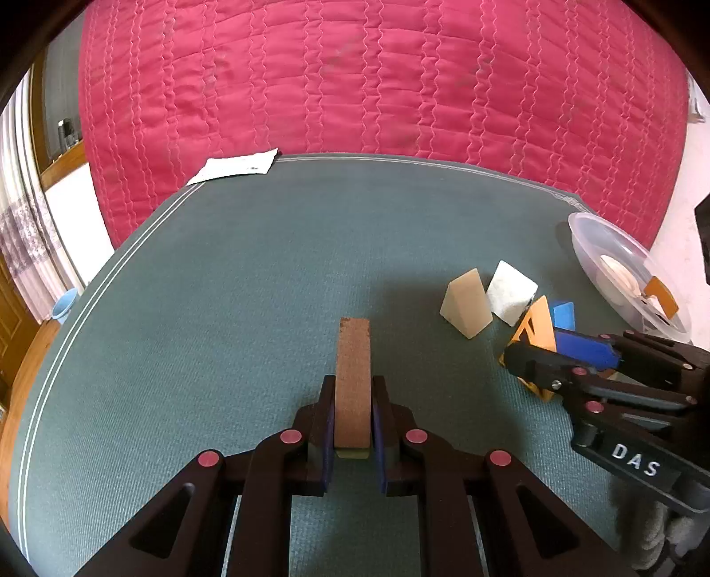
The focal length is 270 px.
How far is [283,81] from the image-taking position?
13.24 inches

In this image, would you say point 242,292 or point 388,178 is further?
point 388,178

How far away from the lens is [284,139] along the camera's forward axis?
413 mm

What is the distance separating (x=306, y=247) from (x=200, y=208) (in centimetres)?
18.7

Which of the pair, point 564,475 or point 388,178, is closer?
point 564,475

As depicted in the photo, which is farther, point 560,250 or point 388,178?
point 388,178

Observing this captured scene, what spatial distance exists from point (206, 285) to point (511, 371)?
0.22m

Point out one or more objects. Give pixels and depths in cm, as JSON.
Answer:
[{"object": "pink quilt", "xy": [378, 76], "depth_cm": 33.4}, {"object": "brown block", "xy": [353, 368], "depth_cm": 10.7}, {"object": "green mat", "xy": [265, 274], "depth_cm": 20.2}, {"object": "white paper", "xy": [236, 165], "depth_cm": 38.0}]

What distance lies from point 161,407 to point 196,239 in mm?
183

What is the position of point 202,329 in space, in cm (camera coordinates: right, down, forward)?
(-10.4, 1.2, 16.3)

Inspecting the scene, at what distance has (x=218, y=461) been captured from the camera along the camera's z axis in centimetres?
6.3

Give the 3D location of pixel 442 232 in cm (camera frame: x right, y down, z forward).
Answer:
(8.4, -7.7, 25.1)

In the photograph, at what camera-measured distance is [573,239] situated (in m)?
0.21

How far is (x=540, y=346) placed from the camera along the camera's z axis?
123 mm

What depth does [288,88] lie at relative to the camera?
13.66 inches

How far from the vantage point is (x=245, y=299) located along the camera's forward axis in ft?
0.60

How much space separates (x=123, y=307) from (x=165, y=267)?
5.7cm

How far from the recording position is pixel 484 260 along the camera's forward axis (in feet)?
0.73
